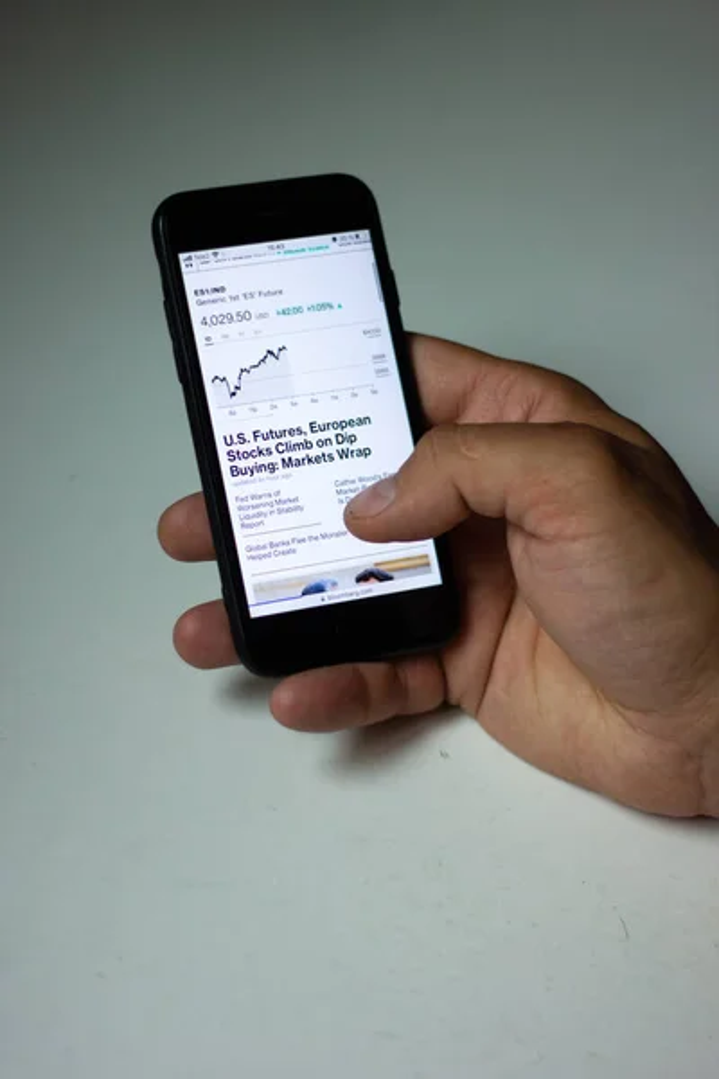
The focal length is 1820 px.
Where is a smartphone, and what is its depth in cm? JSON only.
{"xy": [301, 416], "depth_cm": 51.6}
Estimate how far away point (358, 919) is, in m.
0.48
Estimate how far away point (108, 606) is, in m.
0.56
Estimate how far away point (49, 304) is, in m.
0.65
